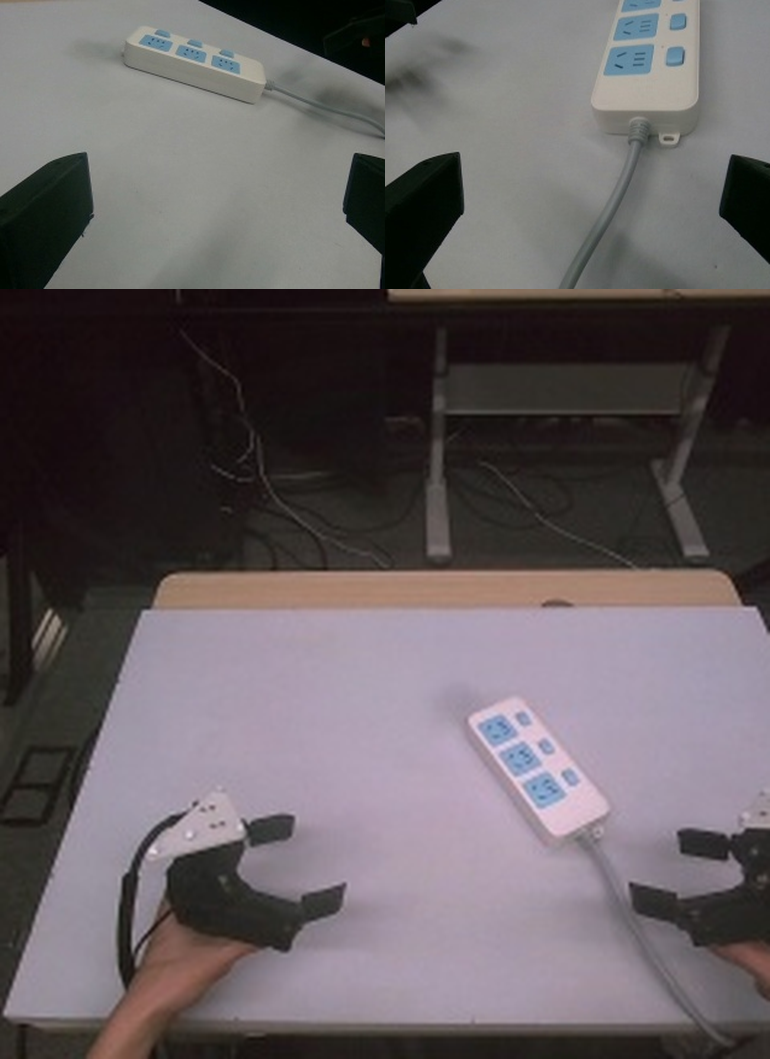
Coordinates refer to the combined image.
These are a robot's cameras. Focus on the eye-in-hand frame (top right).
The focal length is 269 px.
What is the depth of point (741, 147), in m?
0.165
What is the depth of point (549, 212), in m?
0.182
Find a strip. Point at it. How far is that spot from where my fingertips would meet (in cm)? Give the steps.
Where the fingertips would meet: at (584, 156), depth ≈ 11.2 cm
Strip: at (646, 61), depth ≈ 19.6 cm
Forward = object depth - fingertip depth = 19.6 - 11.2 = 8.4 cm
Right of the fingertips ≈ 5.2 cm
Down from the fingertips ≈ -6.5 cm
Distance = √(forward² + right² + down²) = √(8.4² + 5.2² + (-6.5)²) = 11.8 cm
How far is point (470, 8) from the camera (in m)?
0.453
